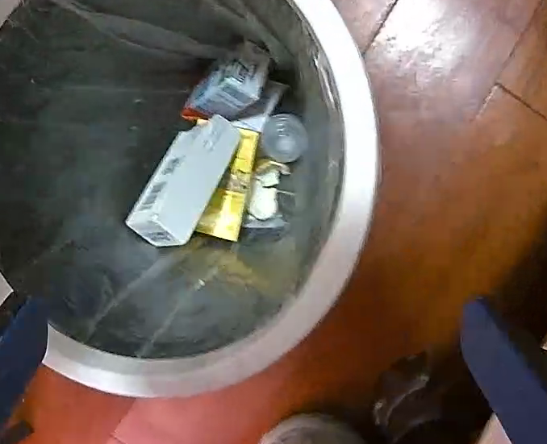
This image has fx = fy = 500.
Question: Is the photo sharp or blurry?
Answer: The photo is somewhat blurry, so the printing on the packages can't be read clearly.

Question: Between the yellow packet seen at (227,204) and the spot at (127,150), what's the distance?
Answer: 9.8 centimetres.

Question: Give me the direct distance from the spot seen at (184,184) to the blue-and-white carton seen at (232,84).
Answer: 8.5 centimetres.

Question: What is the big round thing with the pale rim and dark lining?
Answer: A trash bin

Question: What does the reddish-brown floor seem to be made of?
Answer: It could be wood or tile, with a shiny surface and visible seams.

